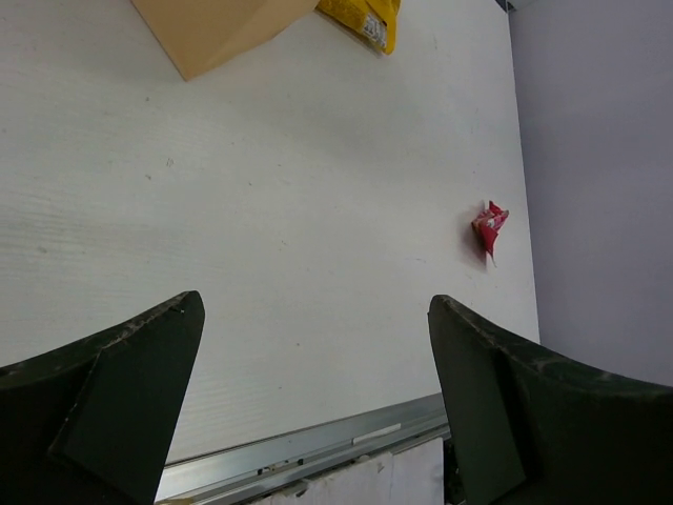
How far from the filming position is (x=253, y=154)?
0.340 metres

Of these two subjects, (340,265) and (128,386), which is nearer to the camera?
(128,386)

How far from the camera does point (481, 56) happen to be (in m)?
0.673

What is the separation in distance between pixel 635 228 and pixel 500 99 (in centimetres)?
30.8

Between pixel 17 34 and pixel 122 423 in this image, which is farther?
pixel 17 34

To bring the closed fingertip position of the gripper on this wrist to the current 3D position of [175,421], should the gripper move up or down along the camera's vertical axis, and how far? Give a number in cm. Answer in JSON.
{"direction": "down", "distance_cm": 3.4}

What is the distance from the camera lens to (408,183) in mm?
488

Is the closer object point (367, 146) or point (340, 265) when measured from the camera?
point (340, 265)

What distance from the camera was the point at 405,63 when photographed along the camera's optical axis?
515mm

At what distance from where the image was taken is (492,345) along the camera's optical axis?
94 mm

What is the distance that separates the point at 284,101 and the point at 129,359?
0.318 metres

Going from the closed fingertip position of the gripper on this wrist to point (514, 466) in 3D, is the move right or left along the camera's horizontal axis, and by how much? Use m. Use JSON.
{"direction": "right", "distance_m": 0.042}

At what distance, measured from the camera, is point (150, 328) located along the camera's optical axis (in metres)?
0.109

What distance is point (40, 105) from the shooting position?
240mm

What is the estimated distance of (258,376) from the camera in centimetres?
32.0

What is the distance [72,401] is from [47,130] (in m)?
0.226

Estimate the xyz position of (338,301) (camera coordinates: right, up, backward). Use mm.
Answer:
(9, -42, -387)

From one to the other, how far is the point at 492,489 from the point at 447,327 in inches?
1.83

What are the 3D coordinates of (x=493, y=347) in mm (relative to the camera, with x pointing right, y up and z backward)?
(37, -21, -93)

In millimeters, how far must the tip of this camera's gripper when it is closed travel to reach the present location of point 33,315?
177

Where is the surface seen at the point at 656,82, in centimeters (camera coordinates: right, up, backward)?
(53.1, 28.1, -66.1)

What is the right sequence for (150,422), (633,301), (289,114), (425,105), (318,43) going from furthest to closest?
(633,301) → (425,105) → (318,43) → (289,114) → (150,422)

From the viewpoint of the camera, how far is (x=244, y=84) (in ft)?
1.123

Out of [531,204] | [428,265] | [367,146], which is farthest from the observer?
[531,204]

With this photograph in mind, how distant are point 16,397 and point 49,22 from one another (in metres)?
0.275

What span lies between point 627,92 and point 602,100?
3.6 centimetres

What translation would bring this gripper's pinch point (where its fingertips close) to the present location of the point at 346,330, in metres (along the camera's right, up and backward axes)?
(0.022, -0.053, -0.241)
